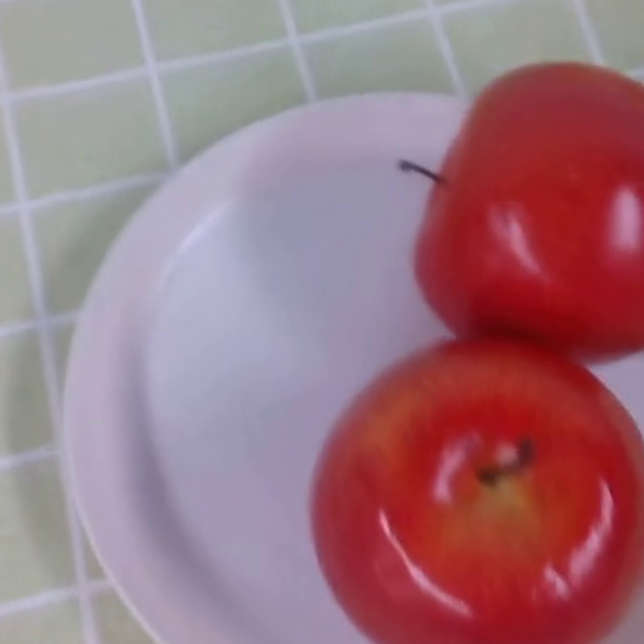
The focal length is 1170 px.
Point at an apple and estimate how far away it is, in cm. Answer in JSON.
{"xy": [483, 496], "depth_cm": 25.3}
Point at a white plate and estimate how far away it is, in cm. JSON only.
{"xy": [251, 297], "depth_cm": 34.7}
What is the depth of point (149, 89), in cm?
37.9
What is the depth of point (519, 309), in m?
0.293
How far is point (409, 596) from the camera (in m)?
0.249
